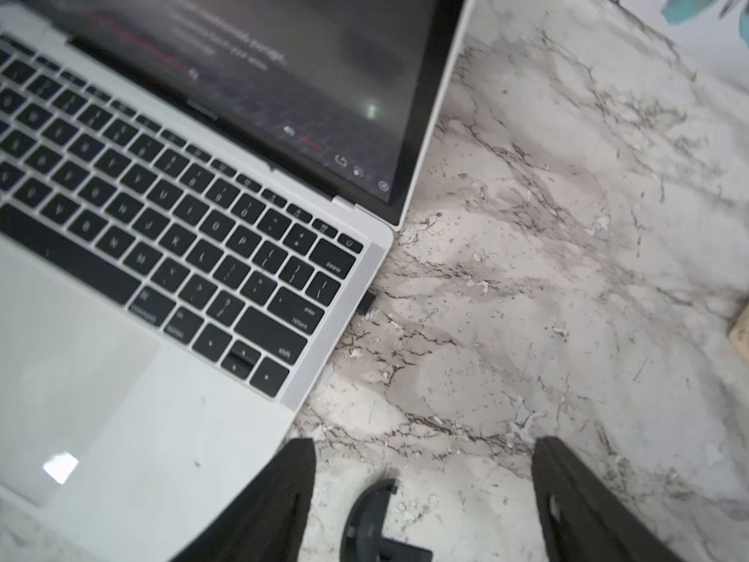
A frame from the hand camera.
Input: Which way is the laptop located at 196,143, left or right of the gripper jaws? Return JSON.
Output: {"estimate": "left"}
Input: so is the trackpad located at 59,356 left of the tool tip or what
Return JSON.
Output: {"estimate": true}
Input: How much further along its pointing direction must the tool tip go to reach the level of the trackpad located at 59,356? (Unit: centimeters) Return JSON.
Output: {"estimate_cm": 7.2}
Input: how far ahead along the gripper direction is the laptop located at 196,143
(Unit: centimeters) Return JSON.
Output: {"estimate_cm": 16.0}
